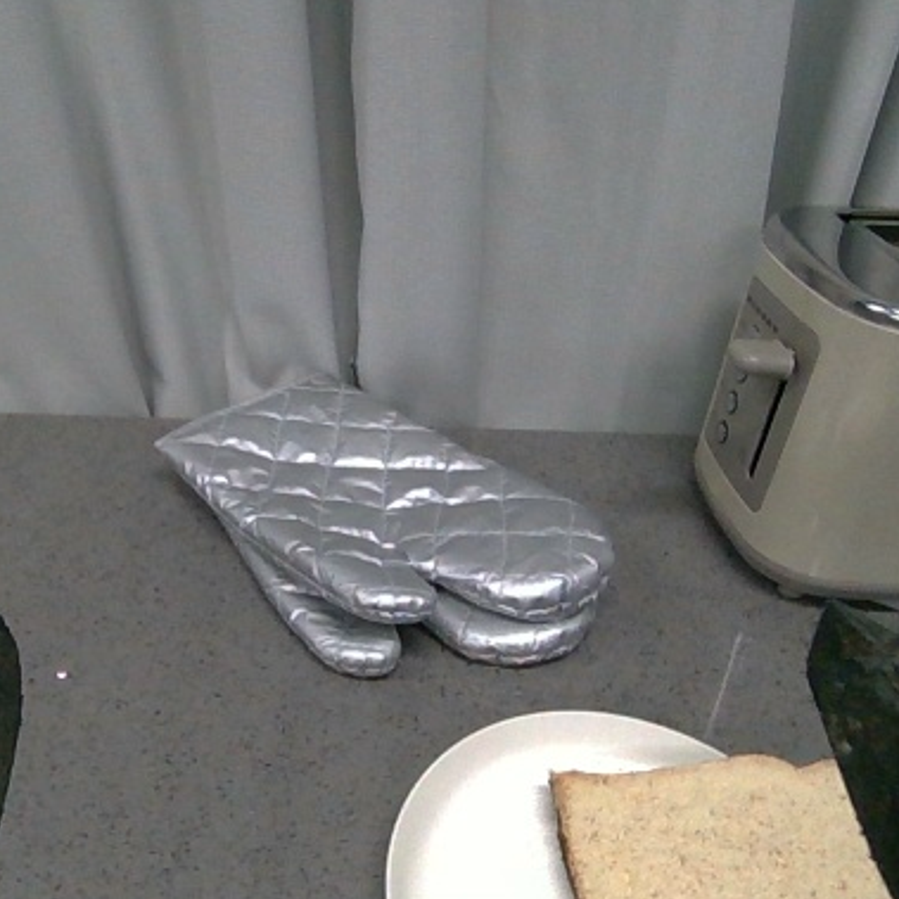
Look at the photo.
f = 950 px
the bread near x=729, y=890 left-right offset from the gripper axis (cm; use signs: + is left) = -15.1
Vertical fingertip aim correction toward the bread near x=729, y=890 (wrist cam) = down
